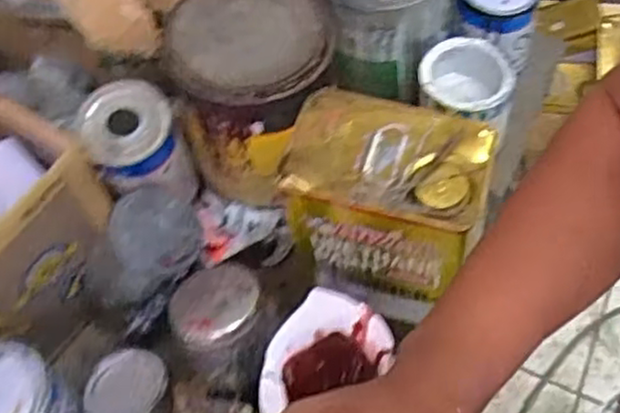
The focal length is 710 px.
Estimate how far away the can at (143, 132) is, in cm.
68.5
